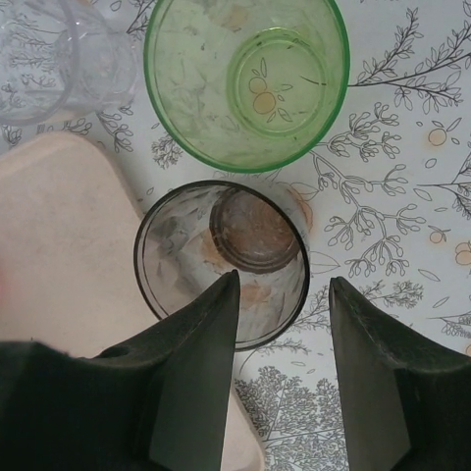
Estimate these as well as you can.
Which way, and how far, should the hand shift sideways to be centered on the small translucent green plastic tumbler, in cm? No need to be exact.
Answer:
2 cm to the left.
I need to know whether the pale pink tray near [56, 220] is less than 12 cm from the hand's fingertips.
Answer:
Nope.
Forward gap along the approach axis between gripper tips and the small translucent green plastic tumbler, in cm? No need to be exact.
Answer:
About 12 cm.
